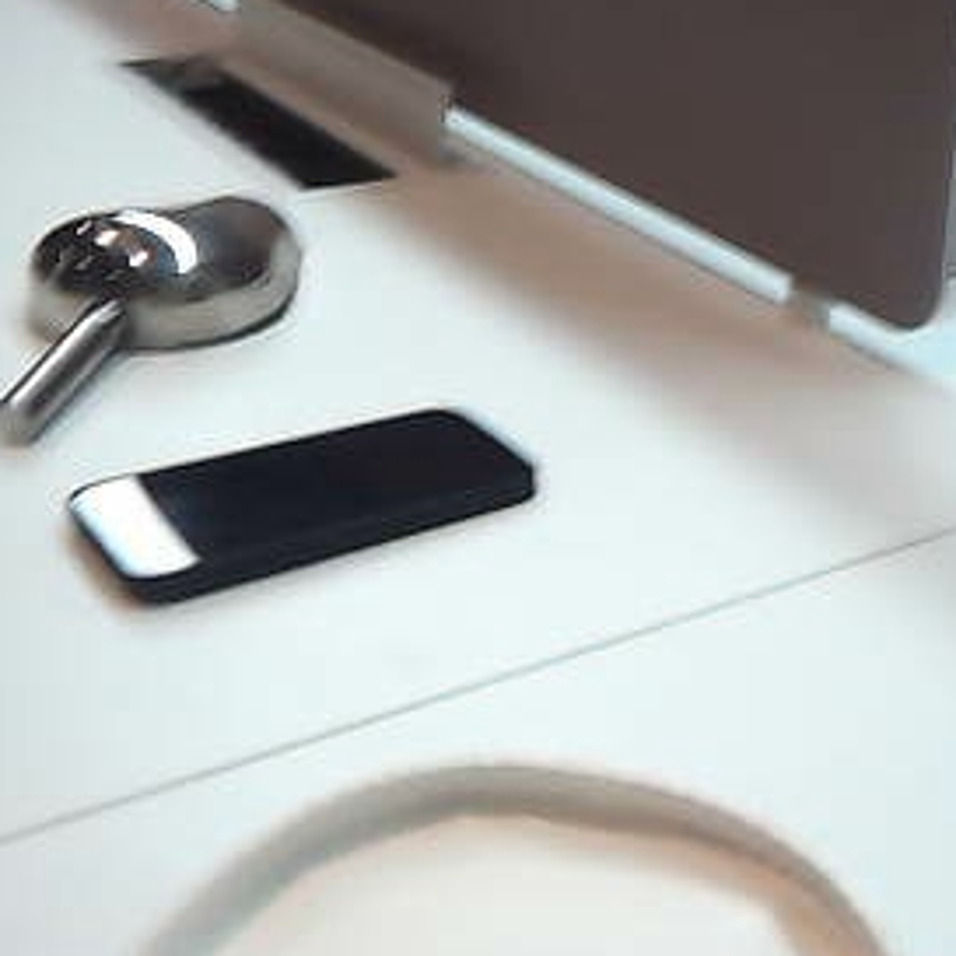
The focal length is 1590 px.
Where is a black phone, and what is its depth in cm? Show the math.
Location: (183, 530)
Edges: (101, 549), (518, 456)
Span in pixels = √((518 - 101)² + (549 - 456)²) = 427 px
Actual span ≈ 16.0 cm
Depth = focal length · actual span / span in pixels = 1590 · 16.0 / 427 = 59.6 cm
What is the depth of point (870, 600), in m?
0.57
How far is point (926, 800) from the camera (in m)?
0.47
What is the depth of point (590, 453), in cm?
66.2
